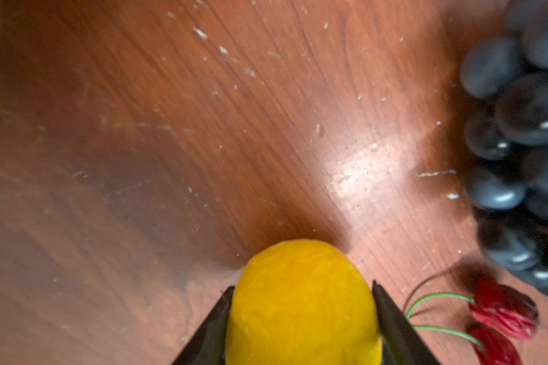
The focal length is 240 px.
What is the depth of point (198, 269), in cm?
10.2
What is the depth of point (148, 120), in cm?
8.3
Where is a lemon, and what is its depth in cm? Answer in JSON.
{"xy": [302, 310], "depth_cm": 7.2}
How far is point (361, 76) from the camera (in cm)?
9.0
